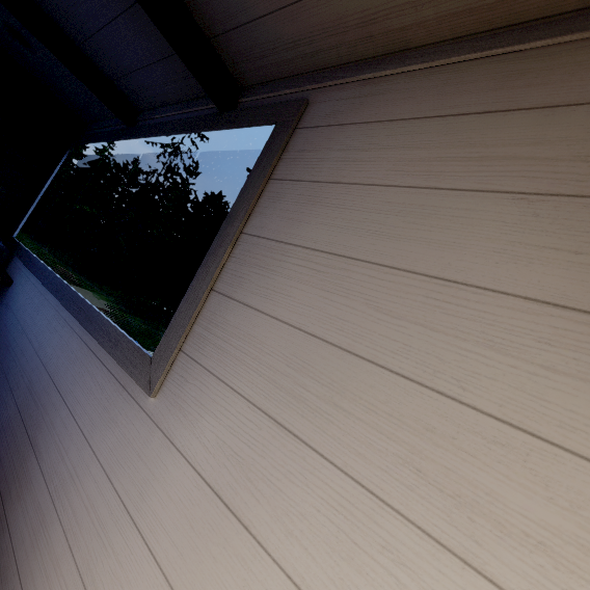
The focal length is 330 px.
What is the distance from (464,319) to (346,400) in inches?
11.6

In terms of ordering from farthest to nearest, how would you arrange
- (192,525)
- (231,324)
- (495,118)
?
1. (231,324)
2. (192,525)
3. (495,118)

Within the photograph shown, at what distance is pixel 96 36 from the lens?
1.73 m

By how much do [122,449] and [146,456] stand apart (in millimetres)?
134

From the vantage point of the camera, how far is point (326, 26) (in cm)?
104

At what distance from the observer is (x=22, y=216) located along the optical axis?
3.05 m

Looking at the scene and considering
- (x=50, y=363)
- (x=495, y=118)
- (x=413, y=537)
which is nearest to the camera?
(x=413, y=537)

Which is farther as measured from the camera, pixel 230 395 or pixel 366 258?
pixel 230 395

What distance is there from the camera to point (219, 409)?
0.91 metres

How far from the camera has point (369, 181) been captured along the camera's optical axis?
2.98 feet

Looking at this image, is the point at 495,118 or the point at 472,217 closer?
the point at 472,217

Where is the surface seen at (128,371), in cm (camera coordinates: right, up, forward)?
(-58, -26, 118)

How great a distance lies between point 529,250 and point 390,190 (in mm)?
358

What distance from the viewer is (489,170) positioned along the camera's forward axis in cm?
73

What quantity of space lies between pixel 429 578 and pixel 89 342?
4.75 ft

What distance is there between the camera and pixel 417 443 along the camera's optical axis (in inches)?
24.5

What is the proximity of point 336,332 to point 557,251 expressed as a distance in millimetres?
460

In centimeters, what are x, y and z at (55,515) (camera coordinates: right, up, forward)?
(-79, -73, 114)

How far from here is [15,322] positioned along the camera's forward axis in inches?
81.8

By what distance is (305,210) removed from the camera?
1.01m

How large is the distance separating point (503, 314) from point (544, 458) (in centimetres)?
24

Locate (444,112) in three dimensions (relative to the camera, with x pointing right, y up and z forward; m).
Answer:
(0.39, 0.48, 0.85)
